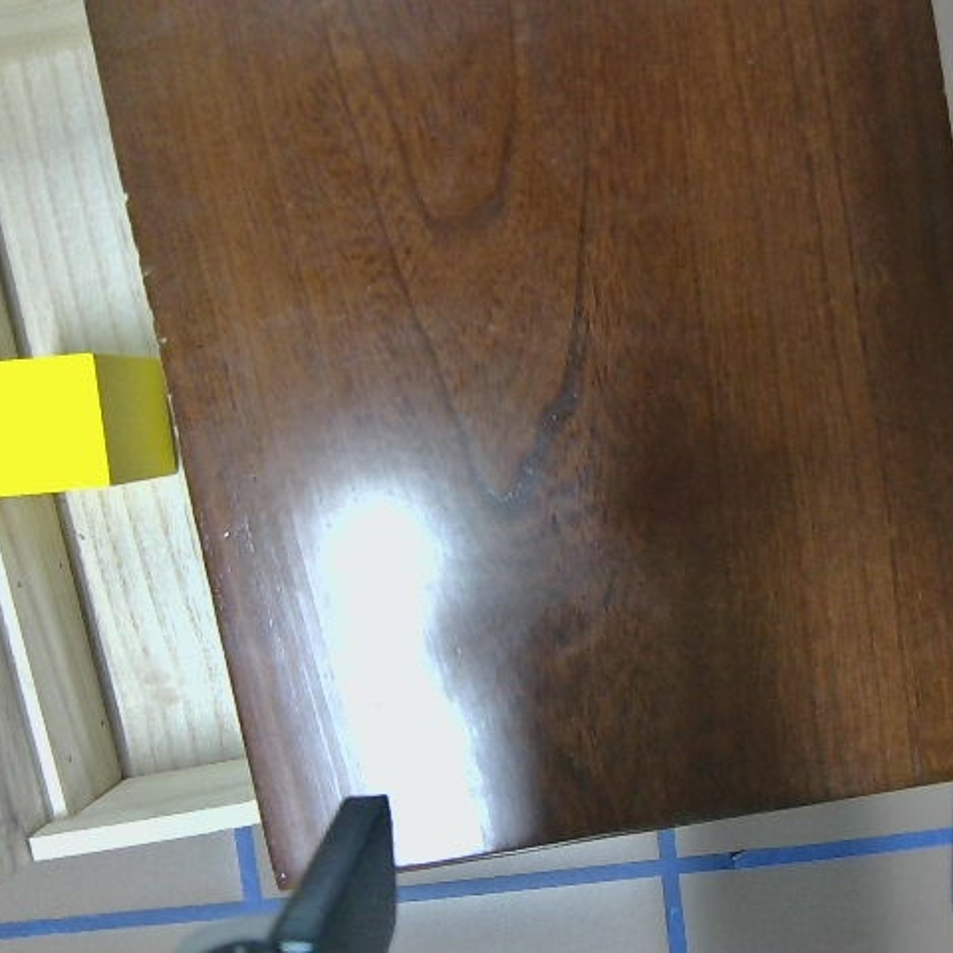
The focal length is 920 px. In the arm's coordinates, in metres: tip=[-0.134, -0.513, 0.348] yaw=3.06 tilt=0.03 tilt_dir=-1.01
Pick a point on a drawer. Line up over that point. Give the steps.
Drawer: at (98, 733)
Spot straight below the gripper: (642, 630)
Offset right in the picture ≈ -0.229 m
Offset up in the picture ≈ -0.068 m
Picture right, in the arm's axes = (cos(yaw), sin(yaw)) = (cos(3.06), sin(3.06)) = (-0.997, 0.082)
Picture up, in the arm's axes = (-sin(yaw), cos(yaw)) = (-0.082, -0.997)
Move = offset right * picture right + offset up * picture up = -0.229 * (-0.997, 0.082) + (-0.068) * (-0.082, -0.997) = (0.234, 0.049) m
Goal = tip + move = (-0.134, -0.513) + (0.234, 0.049) = (0.100, -0.464) m
Length of the move = sqrt(0.234^2 + 0.049^2) = 0.239 m
Lined up before moving (within 0.02 m)? 0.239 >= 0.02, so no
